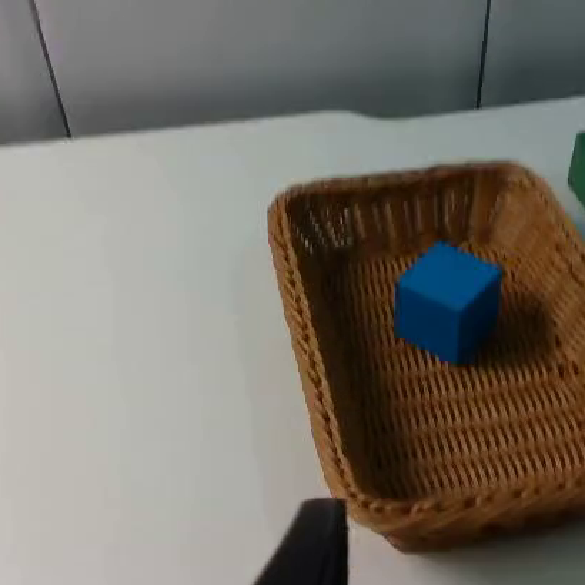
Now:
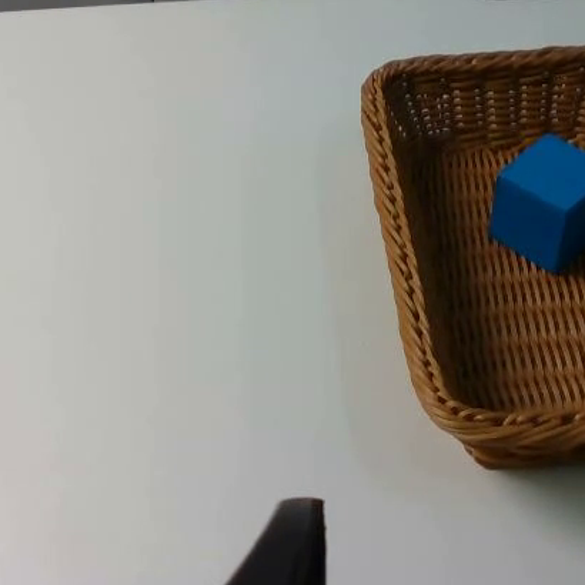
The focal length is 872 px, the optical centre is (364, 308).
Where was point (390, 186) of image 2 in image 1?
[297, 299]
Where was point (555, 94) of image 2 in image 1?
[446, 205]
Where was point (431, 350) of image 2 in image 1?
[341, 448]
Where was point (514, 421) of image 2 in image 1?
[420, 509]
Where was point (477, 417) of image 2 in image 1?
[386, 508]
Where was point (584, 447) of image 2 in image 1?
[491, 527]
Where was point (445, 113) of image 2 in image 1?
[348, 226]
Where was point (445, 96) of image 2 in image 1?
[346, 211]
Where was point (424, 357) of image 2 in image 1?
[335, 455]
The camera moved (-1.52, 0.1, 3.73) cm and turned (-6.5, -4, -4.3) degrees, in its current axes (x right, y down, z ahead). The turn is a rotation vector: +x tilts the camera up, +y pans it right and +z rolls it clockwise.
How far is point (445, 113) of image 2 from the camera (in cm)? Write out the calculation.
Match in image 1: (348, 226)
Lens distortion: small
With the camera's turn undone = (348, 226) rotated by (6.5, 4, 4.3) degrees = (419, 126)
Shift in x = 419 - 445 = -26 px
Pixels from centre = 419 - 364 = 55 px
Depth = (focal length · move right - pixels from centre · move ahead) / shift = (872 · (-1.52) - 55 · 3.73) / (-26) = (-1325.44 - 205.15) / (-26) = -1530.59 / (-26) = 58.9 cm
